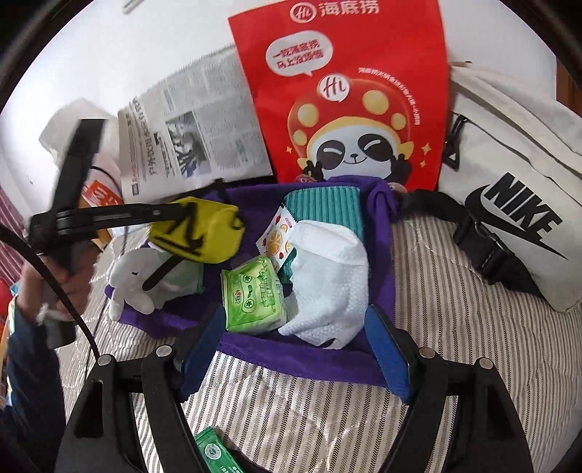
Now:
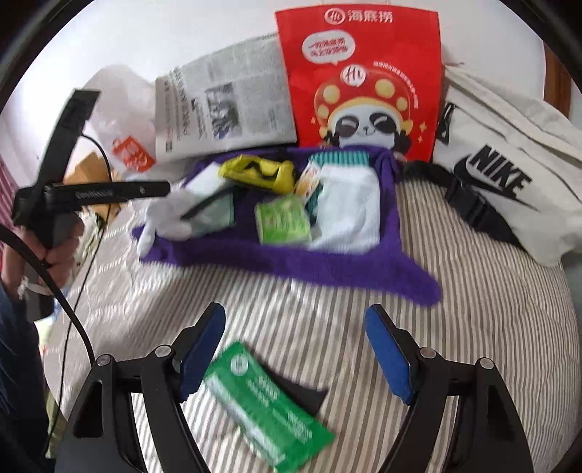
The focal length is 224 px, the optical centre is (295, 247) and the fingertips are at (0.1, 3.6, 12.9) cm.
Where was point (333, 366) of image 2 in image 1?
[307, 461]
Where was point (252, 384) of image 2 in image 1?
[227, 470]
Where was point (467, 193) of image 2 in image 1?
[481, 234]
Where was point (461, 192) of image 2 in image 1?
[474, 233]
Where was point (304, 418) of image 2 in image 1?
out of view
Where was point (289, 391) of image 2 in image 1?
out of view
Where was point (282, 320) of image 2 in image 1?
[254, 410]
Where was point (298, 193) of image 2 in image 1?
[269, 250]
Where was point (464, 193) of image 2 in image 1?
[478, 235]
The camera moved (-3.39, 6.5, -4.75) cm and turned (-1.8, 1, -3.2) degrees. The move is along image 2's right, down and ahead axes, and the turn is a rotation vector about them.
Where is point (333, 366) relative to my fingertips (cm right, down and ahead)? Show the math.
Same point in image 1: (307, 461)
Lens distortion: too large to triangulate
Estimated depth ~ 16.9 cm
Right of the camera ~ 3.2 cm
Down from the camera ~ 10.1 cm
From the fingertips = (right, down, depth) - fingertips = (3.2, 10.1, 16.9) - (0.1, 3.6, 12.9) = (3.1, 6.5, 4.0) cm
Is that point where the fingertips would close? no
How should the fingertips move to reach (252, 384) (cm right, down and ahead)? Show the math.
Same point in image 1: (227, 470)
Lens distortion: too large to triangulate
Estimated depth ~ 16.1 cm
Right of the camera ~ -3.6 cm
Down from the camera ~ 11.6 cm
From the fingertips = (right, down, depth) - fingertips = (-3.6, 11.6, 16.1) - (0.1, 3.6, 12.9) = (-3.7, 8.0, 3.2) cm
Is that point where the fingertips would close? no
